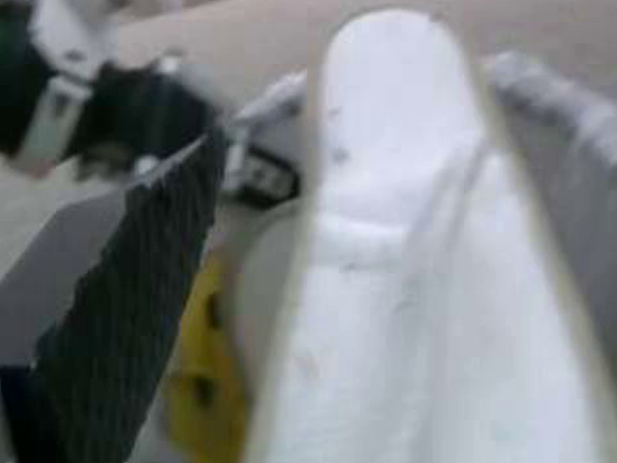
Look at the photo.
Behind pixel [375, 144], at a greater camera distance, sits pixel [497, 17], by sixty-eight inches.
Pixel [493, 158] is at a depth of eight inches.
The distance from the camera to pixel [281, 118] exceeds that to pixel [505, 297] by four inches.
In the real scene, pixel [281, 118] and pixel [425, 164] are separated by three inches, point to point.
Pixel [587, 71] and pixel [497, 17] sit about twenty-two inches from each other.
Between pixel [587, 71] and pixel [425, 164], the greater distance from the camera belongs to pixel [587, 71].
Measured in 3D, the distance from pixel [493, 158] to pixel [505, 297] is two inches.
